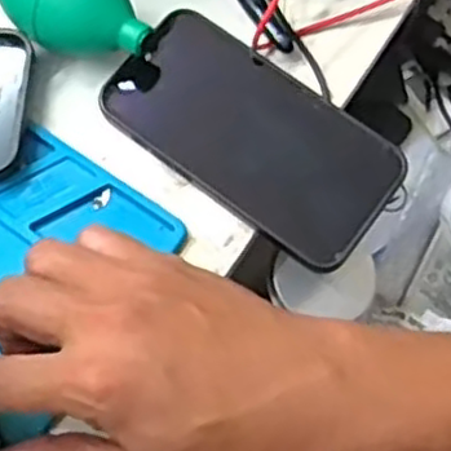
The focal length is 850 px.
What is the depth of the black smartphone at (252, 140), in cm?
42.9
